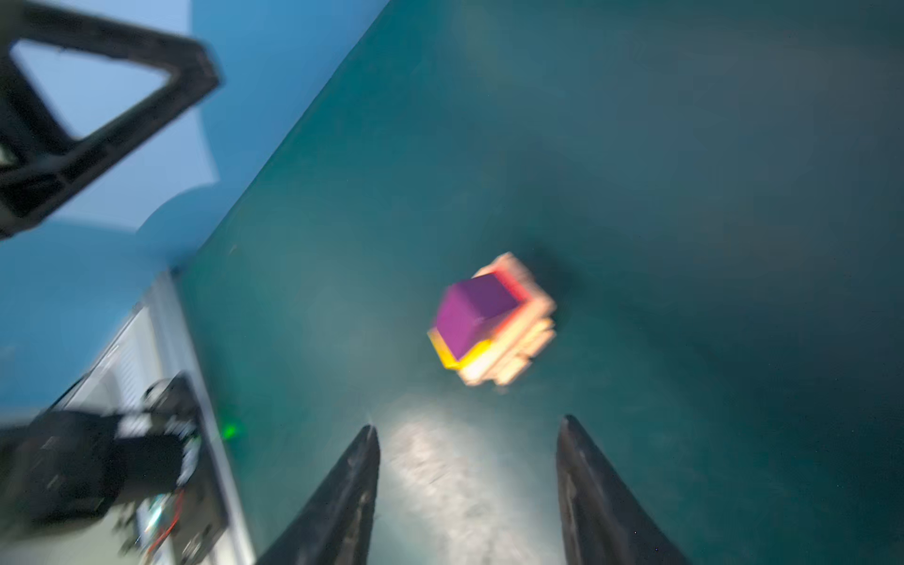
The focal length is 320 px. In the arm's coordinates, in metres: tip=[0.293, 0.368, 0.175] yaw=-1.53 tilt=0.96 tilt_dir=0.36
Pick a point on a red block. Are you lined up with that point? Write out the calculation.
Red block: pixel (520, 292)
Where the gripper would land if lowered vertically: (540, 421)
Error right in the image ≈ 0.004 m
Error up in the image ≈ 0.075 m
Image right, in the arm's axes = (cos(yaw), sin(yaw)) = (cos(-1.53), sin(-1.53)) = (0.041, -0.999)
Image up, in the arm's axes = (-sin(yaw), cos(yaw)) = (0.999, 0.041)
Move = error right × image right + error up × image up = 0.004 × (0.041, -0.999) + 0.075 × (0.999, 0.041) = (0.075, -0.001) m
Target = tip + move = (0.293, 0.368) + (0.075, -0.001) = (0.368, 0.367) m
Length of the move = √(0.075² + (-0.001)²) = 0.075 m
Lined up (within 0.02 m)? 0.075 ≥ 0.02, so no
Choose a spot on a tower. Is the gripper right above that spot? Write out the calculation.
Tower: pixel (488, 318)
Where the gripper would land if lowered vertically: (540, 421)
Error right in the image ≈ -0.011 m
Error up in the image ≈ 0.054 m
Image right, in the arm's axes = (cos(yaw), sin(yaw)) = (cos(-1.53), sin(-1.53)) = (0.041, -0.999)
Image up, in the arm's axes = (-sin(yaw), cos(yaw)) = (0.999, 0.041)
Move = error right × image right + error up × image up = -0.011 × (0.041, -0.999) + 0.054 × (0.999, 0.041) = (0.053, 0.013) m
Target = tip + move = (0.293, 0.368) + (0.053, 0.013) = (0.346, 0.381) m
Length of the move = √(0.053² + 0.013²) = 0.055 m
Lined up (within 0.02 m)? 0.055 ≥ 0.02, so no
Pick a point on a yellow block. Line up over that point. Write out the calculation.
Yellow block: pixel (452, 360)
Where the gripper would land if lowered vertically: (540, 421)
Error right in the image ≈ -0.043 m
Error up in the image ≈ 0.036 m
Image right, in the arm's axes = (cos(yaw), sin(yaw)) = (cos(-1.53), sin(-1.53)) = (0.041, -0.999)
Image up, in the arm's axes = (-sin(yaw), cos(yaw)) = (0.999, 0.041)
Move = error right × image right + error up × image up = -0.043 × (0.041, -0.999) + 0.036 × (0.999, 0.041) = (0.034, 0.044) m
Target = tip + move = (0.293, 0.368) + (0.034, 0.044) = (0.327, 0.412) m
Length of the move = √(0.034² + 0.044²) = 0.056 m
Lined up before the move (within 0.02 m)? 0.056 ≥ 0.02, so no
